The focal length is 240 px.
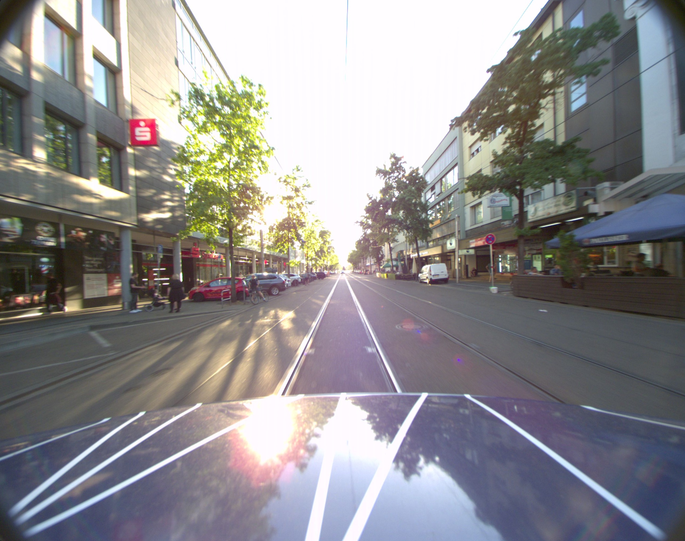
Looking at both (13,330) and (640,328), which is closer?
(640,328)

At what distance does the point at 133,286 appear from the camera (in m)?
10.3

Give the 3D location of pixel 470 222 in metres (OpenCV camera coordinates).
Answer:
(12.85, -5.11, 24.45)

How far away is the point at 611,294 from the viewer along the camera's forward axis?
7.03 metres

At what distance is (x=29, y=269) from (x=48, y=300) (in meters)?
6.11

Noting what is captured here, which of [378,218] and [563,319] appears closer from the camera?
[563,319]

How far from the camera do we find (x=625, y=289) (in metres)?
6.69

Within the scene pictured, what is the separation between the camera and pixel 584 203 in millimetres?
11998

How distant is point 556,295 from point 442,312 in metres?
4.26

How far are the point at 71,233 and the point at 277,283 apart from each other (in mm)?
10809

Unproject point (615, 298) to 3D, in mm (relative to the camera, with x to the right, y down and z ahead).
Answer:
(7849, 738, 6963)

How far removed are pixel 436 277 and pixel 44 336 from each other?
73.1 ft

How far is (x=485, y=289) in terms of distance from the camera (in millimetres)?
15526

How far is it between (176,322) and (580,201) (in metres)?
20.6

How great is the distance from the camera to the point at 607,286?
7.40m

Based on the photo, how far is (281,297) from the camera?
17.0 m

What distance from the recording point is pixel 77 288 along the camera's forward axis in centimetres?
1177

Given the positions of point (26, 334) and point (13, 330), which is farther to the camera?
point (13, 330)

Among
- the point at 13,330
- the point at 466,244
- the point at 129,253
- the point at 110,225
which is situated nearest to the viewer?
the point at 13,330

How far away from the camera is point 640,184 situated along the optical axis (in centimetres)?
884

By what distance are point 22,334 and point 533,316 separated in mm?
15553

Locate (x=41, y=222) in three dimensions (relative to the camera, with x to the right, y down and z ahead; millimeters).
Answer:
(-11549, -1949, 9194)

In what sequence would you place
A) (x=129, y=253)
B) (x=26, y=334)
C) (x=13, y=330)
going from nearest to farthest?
(x=26, y=334) → (x=13, y=330) → (x=129, y=253)
